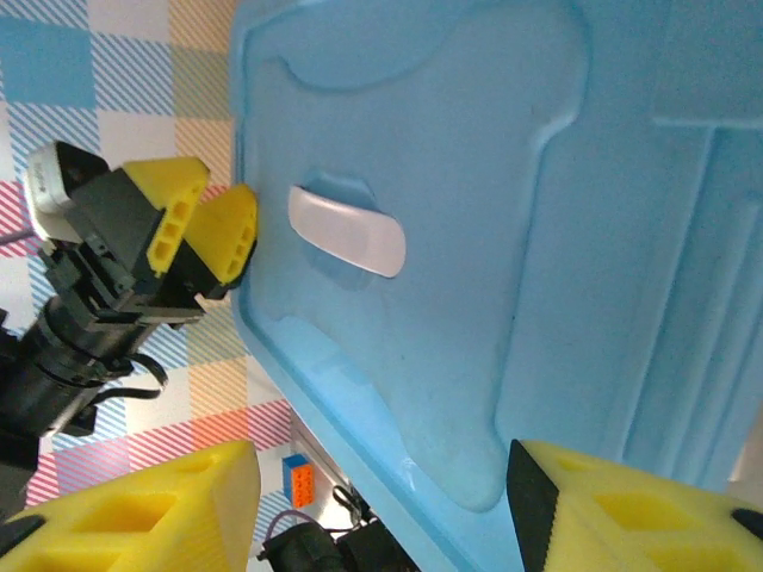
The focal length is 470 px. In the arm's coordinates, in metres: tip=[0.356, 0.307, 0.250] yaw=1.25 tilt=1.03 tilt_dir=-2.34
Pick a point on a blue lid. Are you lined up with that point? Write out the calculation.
Blue lid: pixel (560, 154)
Going straight down, the gripper lands at: (559, 409)
Gap right in the image: about 0.002 m
Gap up in the image: about 0.066 m
Image right, in the arm's axes = (cos(yaw), sin(yaw)) = (cos(1.25), sin(1.25)) = (0.315, 0.949)
Image up, in the arm's axes = (-sin(yaw), cos(yaw)) = (-0.949, 0.315)
Move = gap right * image right + gap up * image up = 0.002 * (0.315, 0.949) + 0.066 * (-0.949, 0.315) = (-0.062, 0.023) m
New position = tip + move = (0.356, 0.307) + (-0.062, 0.023) = (0.294, 0.330) m
Distance to move = sqrt((-0.062)^2 + 0.023^2) = 0.066 m
Lined up (within 0.02 m)? 0.066 >= 0.02, so no
